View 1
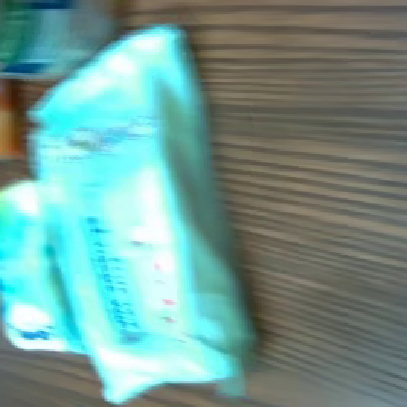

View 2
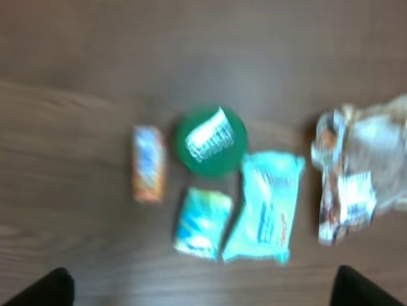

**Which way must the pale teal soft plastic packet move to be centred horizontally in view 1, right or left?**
right

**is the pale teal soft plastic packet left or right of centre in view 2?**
right

